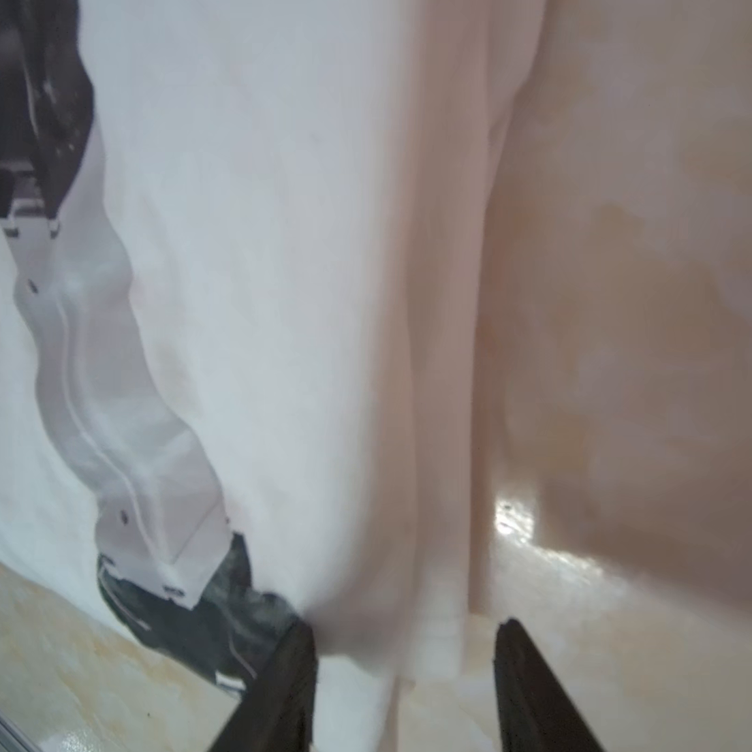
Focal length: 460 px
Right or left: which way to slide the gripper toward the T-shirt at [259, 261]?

left

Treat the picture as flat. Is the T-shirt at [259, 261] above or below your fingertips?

above

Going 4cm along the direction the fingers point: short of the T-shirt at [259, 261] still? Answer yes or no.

no

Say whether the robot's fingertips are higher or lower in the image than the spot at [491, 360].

lower

